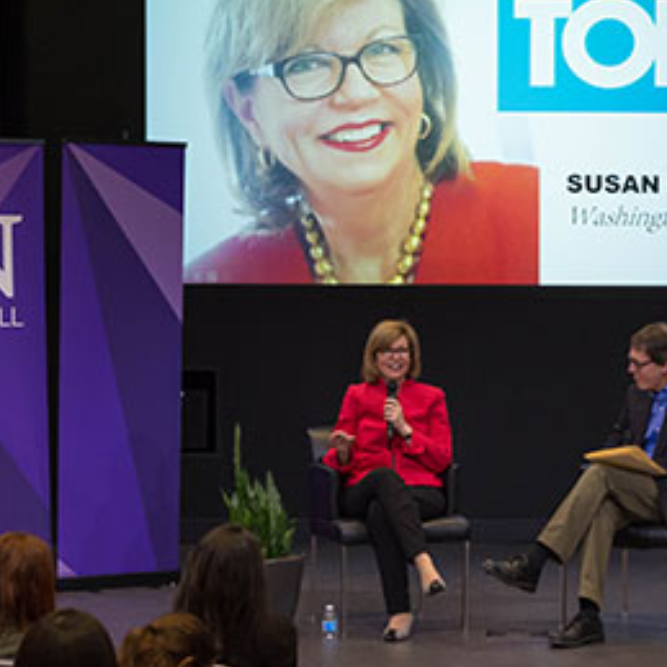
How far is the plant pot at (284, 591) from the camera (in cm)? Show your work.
Edge pixels: (289, 555), (289, 618)
Real span: about 21.1 cm
Span in the image = 618 - 555 = 63 px
Focal length: about 1770 px
Distance from the camera = focal length * real span / span in the image = 1770 * 21.1 / 63 = 592.8 cm
